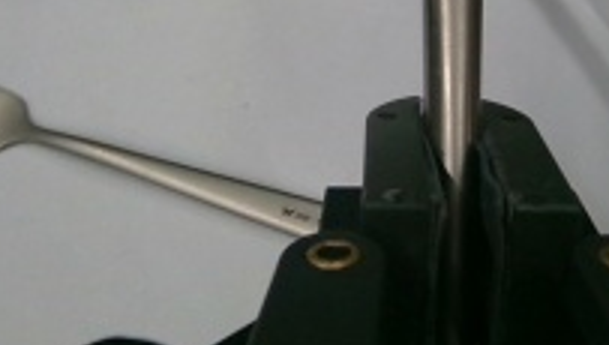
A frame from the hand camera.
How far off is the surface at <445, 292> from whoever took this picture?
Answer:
8.6 cm
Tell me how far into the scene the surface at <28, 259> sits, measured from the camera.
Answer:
20.8 cm
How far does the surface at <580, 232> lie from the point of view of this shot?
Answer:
7.1 cm
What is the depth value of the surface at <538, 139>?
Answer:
8.9 cm
